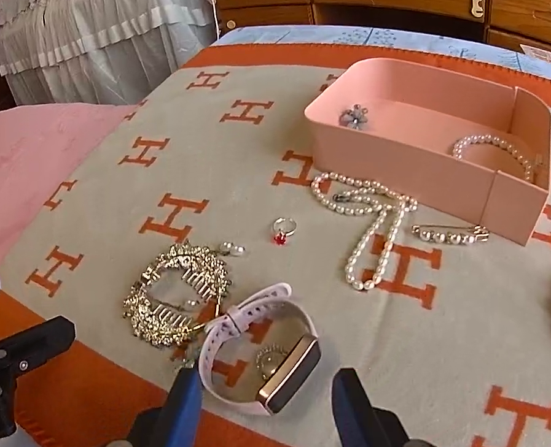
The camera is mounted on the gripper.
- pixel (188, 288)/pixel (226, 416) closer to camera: Pixel (226, 416)
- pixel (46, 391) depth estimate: 20.1 cm
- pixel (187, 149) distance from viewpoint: 34.6 cm
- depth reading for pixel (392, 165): 24.2 cm
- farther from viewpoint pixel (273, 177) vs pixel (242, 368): Pixel (273, 177)
